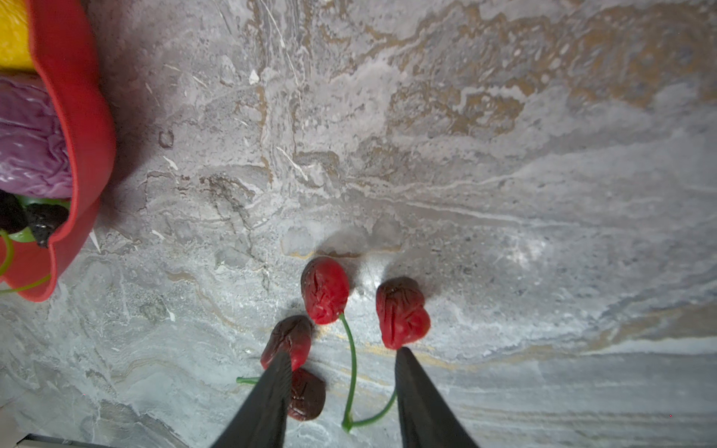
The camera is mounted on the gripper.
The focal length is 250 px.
For the TCP to reach the fruit bowl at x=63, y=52, what translation is needed in the TCP frame? Roughly is fine. Answer in a sentence.
Your fingertips get to the fruit bowl if you move the hand 126 mm left, 101 mm up and 76 mm forward.
